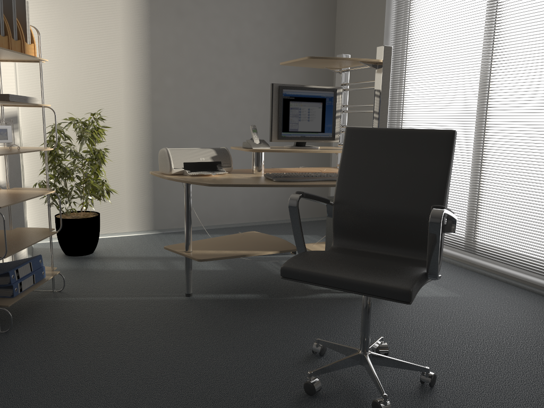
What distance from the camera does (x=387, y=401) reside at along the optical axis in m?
1.73

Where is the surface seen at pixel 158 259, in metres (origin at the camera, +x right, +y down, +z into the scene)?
(-0.88, 0.43, 3.63)

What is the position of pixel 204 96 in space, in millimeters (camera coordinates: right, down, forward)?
(-638, -1022, 4474)

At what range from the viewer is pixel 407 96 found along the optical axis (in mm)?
4330

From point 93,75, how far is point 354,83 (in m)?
2.22

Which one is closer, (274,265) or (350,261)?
(350,261)

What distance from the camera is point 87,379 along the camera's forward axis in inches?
76.2

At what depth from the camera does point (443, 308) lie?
9.11 feet

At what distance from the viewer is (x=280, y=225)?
493 cm

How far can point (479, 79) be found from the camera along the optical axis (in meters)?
3.60

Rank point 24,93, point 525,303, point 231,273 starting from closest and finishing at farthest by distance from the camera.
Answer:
point 525,303
point 231,273
point 24,93

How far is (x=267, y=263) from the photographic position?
3.58m

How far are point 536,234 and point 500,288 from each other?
0.43 metres

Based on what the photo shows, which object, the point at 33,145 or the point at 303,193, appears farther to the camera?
the point at 33,145

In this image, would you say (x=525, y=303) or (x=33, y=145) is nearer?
(x=525, y=303)

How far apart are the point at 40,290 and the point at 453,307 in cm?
251

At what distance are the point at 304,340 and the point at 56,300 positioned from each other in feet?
4.89

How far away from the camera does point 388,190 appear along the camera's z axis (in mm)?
2031

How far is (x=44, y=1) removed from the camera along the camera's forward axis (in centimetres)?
377

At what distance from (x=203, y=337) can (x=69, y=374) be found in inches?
24.8

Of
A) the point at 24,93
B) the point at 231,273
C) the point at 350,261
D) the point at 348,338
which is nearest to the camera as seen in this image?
the point at 350,261

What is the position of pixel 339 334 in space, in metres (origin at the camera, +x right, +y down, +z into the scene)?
(0.34, 0.67, 2.40)

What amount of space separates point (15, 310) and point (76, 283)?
18.6 inches
